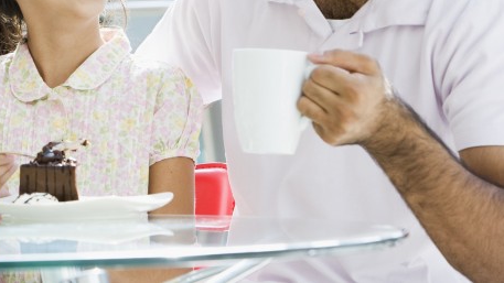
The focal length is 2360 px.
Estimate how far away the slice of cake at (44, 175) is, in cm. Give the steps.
Edge pixels: (19, 172), (76, 172)
Physical size ≈ 6.1 cm
Size in the image = 76 - 19 = 57 px
Distance = focal length * physical size / size in the image = 2360 * 6.1 / 57 = 252.6 cm
